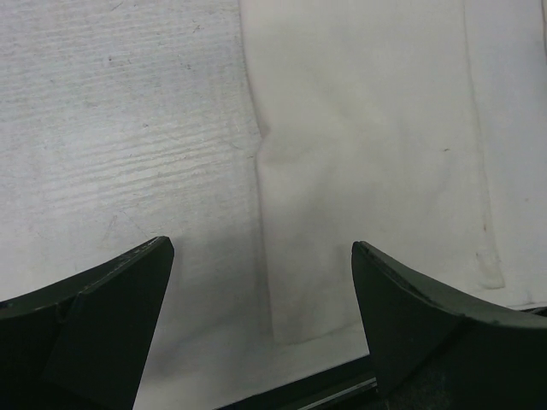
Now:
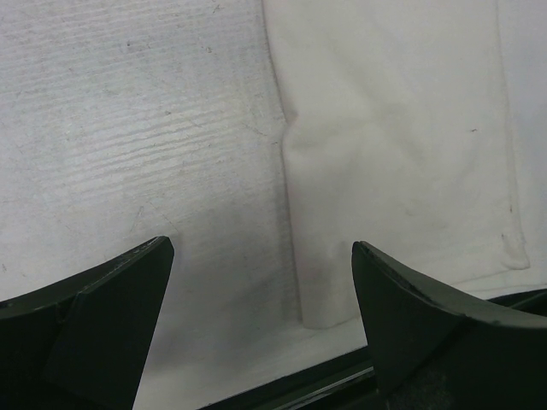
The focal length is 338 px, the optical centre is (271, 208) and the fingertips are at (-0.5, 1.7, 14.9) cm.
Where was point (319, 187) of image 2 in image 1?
[293, 201]
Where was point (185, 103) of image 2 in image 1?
[162, 117]
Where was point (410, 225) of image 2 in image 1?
[384, 241]
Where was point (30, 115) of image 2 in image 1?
[9, 124]
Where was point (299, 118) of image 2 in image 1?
[273, 132]
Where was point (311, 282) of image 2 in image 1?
[283, 297]
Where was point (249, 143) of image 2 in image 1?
[224, 156]
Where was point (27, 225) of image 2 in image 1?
out of view
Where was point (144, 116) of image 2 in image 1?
[122, 128]
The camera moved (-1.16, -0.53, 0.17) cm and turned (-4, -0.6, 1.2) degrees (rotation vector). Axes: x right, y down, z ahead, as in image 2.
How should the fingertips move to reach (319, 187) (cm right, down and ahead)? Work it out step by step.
Match in image 1: (293, 201)
Lens distortion: small
Without the rotation = (293, 201) rotated by (4, 0.6, -1.2) degrees = (296, 177)
Disparity in x = 296 - 319 = -23 px
Pixels from centre = 296 - 271 = 25 px
Depth = (focal length * move right - pixels from centre * move ahead) / disparity = (338 * (-1.16) - 25 * 0.17) / (-23) = (-392.08 - 4.25) / (-23) = -396.33 / (-23) = 17.2 cm
Right of the camera = (x - centre x) * depth / focal length = (319 - 271) * 17.2 / 338 = 2.4 cm
Down from the camera = (y - centre y) * depth / focal length = (187 - 208) * 17.2 / 338 = -1.1 cm
From the fingertips = (right, down, depth) - fingertips = (2.4, -1.1, 17.2) - (-0.5, 1.7, 14.9) = (2.9, -2.8, 2.3) cm
Between the fingers? no
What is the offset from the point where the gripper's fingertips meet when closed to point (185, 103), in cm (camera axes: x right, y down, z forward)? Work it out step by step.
Match in image 1: (162, 117)
Lens distortion: small
Without the rotation = (162, 117) rotated by (4, 0.6, -1.2) degrees = (161, 94)
Disparity in x = 161 - 185 = -24 px
Pixels from centre = 161 - 271 = -110 px
Depth = (focal length * move right - pixels from centre * move ahead) / disparity = (338 * (-1.16) - (-110) * 0.17) / (-24) = (-392.08 - (-18.7)) / (-24) = -373.38 / (-24) = 15.6 cm
Right of the camera = (x - centre x) * depth / focal length = (185 - 271) * 15.6 / 338 = -4.0 cm
Down from the camera = (y - centre y) * depth / focal length = (103 - 208) * 15.6 / 338 = -4.8 cm
From the fingertips = (right, down, depth) - fingertips = (-4.0, -4.8, 15.6) - (-0.5, 1.7, 14.9) = (-3.5, -6.5, 0.7) cm
Between the fingers? no
